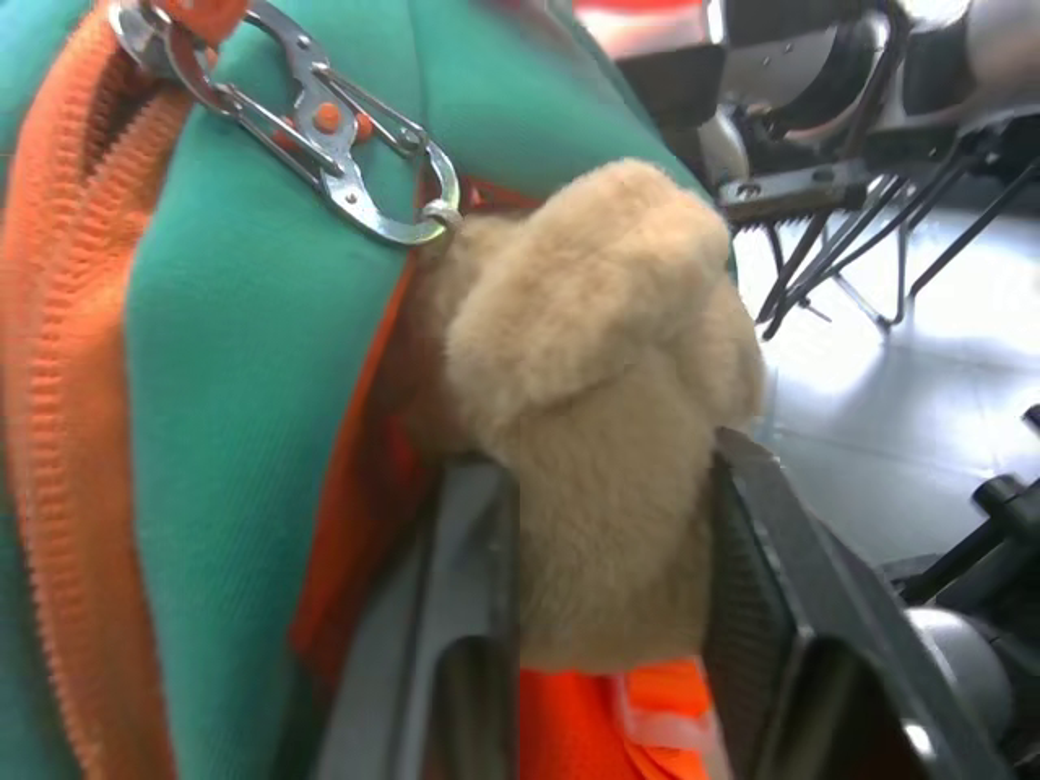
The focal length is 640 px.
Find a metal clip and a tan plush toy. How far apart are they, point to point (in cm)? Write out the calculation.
Metal clip: pixel (319, 158), depth ≈ 8.1 cm
Tan plush toy: pixel (582, 345), depth ≈ 7.4 cm
Gap in the image plane ≈ 4.1 cm
Depth gap = 8.1 - 7.4 = 0.7 cm
Distance = √(gap in the image plane² + depth gap²) = √(4.1² + 0.7²) = 4.2 cm
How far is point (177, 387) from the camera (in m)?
0.067
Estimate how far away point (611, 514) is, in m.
0.080
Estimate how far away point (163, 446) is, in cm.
6.7
